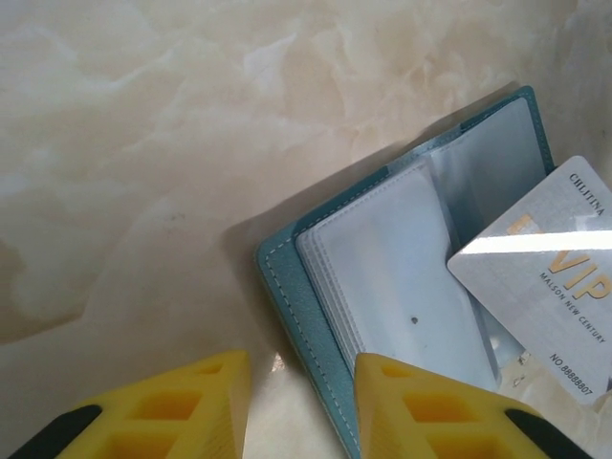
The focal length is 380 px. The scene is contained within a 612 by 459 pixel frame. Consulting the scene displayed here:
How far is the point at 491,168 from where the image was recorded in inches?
5.92

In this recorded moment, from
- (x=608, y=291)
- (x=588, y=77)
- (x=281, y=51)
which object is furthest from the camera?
(x=588, y=77)

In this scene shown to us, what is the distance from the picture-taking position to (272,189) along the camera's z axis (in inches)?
4.24

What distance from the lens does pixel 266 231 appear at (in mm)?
107

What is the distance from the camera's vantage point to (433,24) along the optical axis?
14.5cm

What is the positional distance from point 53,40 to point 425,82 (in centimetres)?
11.9

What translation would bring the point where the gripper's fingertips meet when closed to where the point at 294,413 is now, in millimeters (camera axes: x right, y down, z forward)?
(-2, 19, 17)

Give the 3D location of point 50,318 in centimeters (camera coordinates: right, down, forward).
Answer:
(-5.3, 1.8, 8.0)

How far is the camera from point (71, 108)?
0.082 meters

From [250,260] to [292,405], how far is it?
0.149 feet

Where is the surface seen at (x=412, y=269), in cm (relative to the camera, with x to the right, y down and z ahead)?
(3.6, 1.2, 12.0)

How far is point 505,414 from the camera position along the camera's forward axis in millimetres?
61

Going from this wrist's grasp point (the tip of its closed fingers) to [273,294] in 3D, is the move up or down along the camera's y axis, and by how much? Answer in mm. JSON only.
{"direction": "up", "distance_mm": 18}

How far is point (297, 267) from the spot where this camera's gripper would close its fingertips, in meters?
0.026

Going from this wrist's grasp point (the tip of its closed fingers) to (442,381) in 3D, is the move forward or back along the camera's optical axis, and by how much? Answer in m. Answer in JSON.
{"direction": "back", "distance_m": 0.020}

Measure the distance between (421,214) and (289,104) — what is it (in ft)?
0.180

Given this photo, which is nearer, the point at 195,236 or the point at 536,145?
the point at 195,236

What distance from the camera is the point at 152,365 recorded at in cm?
9.0

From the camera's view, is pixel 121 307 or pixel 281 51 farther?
pixel 281 51

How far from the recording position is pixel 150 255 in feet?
0.297

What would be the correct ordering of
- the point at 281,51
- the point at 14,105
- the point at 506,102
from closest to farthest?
the point at 14,105 → the point at 281,51 → the point at 506,102

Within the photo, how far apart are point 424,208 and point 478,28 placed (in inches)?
3.75

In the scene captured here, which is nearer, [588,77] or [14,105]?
[14,105]

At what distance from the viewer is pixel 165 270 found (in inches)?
3.64

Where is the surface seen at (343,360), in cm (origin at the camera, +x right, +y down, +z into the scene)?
(1.3, 3.7, 10.9)

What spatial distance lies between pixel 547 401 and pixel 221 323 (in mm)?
182

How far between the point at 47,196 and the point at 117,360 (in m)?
0.040
